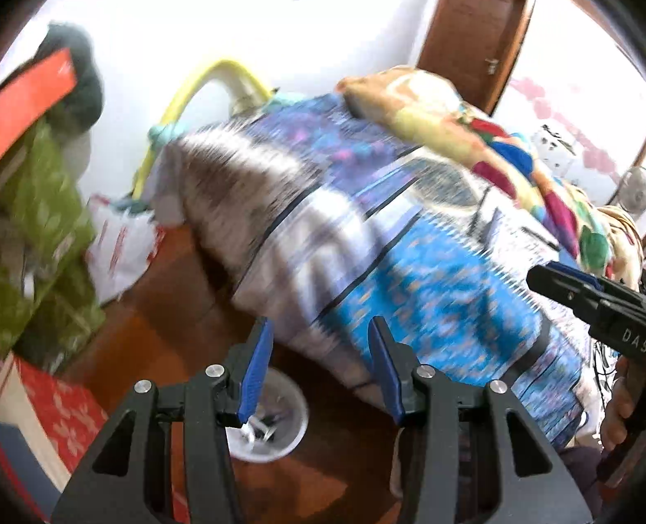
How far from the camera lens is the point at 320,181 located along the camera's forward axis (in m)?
0.287

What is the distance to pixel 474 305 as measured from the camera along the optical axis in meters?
0.273

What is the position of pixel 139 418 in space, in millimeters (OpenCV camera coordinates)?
(-52, 45, 47)

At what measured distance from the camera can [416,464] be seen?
0.145ft

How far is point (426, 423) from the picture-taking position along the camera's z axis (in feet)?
0.176

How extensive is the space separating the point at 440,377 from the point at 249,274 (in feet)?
0.891

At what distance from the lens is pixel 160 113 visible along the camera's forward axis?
673 mm

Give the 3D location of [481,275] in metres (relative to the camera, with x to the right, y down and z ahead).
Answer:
(0.208, 0.019, 0.284)

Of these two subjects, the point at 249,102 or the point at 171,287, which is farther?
the point at 249,102

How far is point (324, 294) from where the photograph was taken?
289 millimetres

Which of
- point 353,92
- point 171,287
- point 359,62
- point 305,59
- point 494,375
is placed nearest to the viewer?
point 494,375

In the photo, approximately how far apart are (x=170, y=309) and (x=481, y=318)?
753mm

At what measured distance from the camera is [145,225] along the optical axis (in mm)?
633

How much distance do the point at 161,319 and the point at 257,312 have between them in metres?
0.485

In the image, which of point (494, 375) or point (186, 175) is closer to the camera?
point (494, 375)

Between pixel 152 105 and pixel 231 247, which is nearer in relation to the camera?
pixel 231 247

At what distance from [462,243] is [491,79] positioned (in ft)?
8.863

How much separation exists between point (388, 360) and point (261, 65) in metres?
1.304

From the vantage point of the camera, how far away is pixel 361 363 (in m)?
0.298

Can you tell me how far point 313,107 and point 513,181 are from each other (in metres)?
0.514

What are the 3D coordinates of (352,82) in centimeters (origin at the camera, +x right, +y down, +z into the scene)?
(8.7, -52.1, 59.6)

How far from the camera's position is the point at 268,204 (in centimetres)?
27.6

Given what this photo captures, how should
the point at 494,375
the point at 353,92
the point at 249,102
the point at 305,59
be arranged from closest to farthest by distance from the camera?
the point at 494,375
the point at 353,92
the point at 249,102
the point at 305,59
